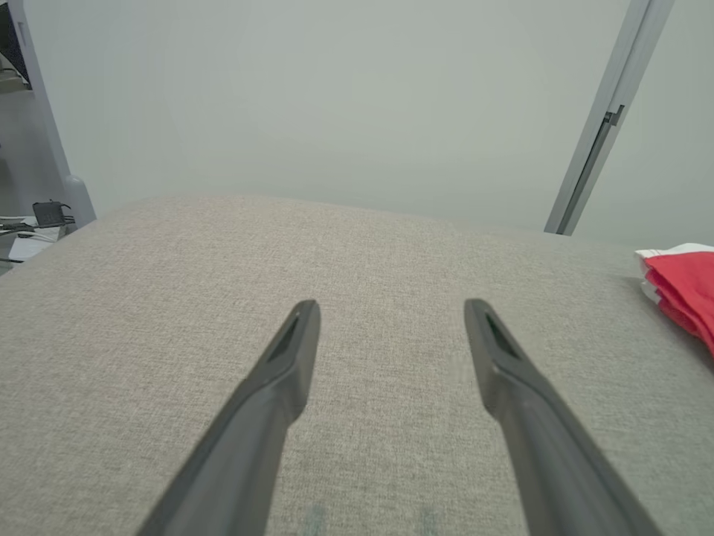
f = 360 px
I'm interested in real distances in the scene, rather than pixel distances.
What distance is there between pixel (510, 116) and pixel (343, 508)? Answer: 26.6 inches.
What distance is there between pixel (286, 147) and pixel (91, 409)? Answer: 24.0 inches.
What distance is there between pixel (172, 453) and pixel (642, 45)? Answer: 32.5 inches.
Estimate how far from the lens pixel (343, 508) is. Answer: 6.1 inches.
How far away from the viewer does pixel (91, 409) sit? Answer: 7.6 inches.
